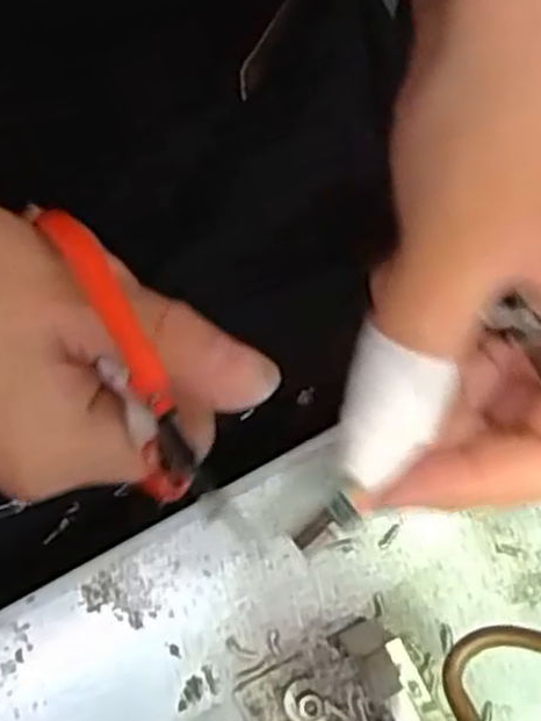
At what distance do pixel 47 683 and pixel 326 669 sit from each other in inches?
2.86

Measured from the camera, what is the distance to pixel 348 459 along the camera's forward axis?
182mm

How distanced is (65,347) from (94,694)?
9.4cm

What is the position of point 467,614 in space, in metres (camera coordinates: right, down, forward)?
(0.052, 0.068, 0.237)

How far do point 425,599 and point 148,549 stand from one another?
0.246 feet

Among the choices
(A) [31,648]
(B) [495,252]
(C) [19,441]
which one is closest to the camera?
(B) [495,252]

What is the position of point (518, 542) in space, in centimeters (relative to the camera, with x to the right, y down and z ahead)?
(6.7, 4.9, 24.1)

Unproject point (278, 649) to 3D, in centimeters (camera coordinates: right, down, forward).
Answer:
(0.2, 7.6, 23.0)

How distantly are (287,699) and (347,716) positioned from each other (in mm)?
16

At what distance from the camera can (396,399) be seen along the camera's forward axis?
0.18 m

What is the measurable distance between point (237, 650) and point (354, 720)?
3.4 cm

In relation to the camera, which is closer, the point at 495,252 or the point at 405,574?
the point at 495,252

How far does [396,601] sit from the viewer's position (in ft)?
0.77

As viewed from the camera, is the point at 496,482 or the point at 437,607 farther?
the point at 437,607

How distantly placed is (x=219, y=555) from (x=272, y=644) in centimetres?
2.7

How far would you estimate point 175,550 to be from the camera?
0.762ft

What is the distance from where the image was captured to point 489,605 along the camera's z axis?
238 millimetres

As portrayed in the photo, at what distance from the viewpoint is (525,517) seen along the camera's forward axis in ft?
0.79

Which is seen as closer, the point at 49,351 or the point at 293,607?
the point at 49,351

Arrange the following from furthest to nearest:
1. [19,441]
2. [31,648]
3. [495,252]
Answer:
[31,648]
[19,441]
[495,252]

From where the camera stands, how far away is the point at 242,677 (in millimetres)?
229

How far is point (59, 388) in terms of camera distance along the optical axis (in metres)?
0.20

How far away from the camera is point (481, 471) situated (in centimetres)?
18.2
